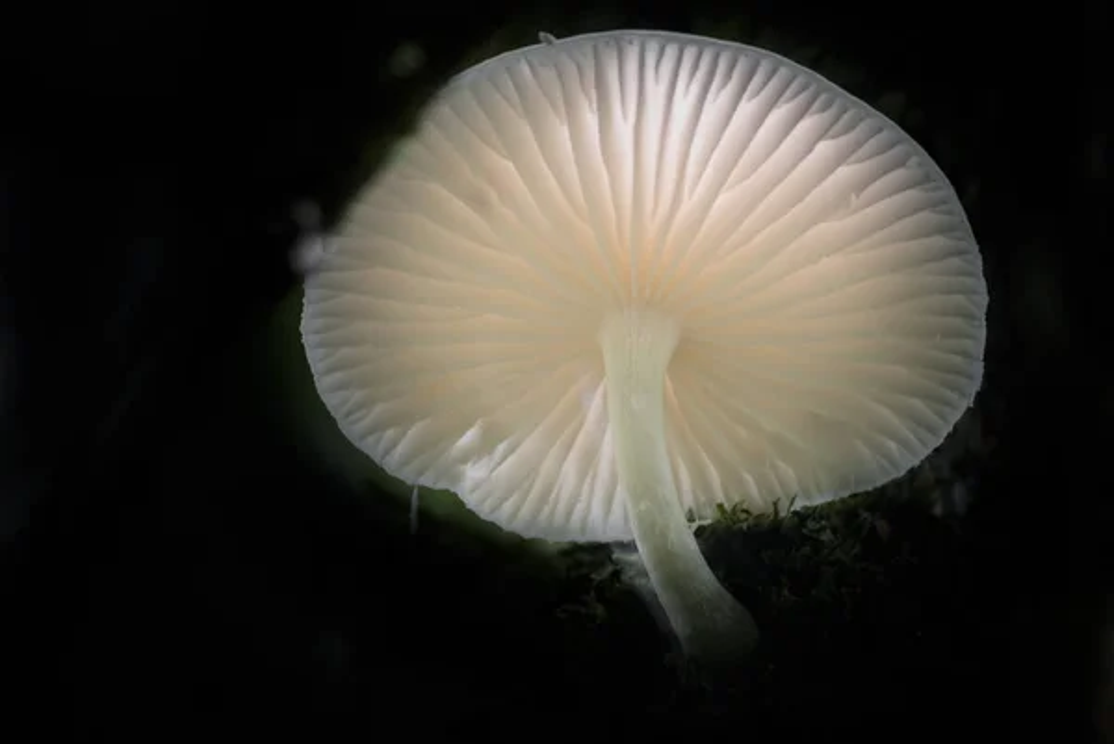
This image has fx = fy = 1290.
Q: is point (788, 412) nearer to camera compared to point (229, 62)
Options: No | Yes
A: No
Q: how far between point (229, 62) and the mushroom stem at (656, 490)
Options: 0.11 metres | 0.03 metres | 0.06 metres | 0.20 metres
A: 0.03 metres
Q: What's the distance from my viewpoint to the mushroom stem at (656, 490)?
Options: 0.07 metres | 0.04 metres
A: 0.07 metres
Q: depth from camera for the mushroom at (648, 299)
Options: 0.01 metres | 0.08 metres | 0.02 metres | 0.04 metres
A: 0.08 metres
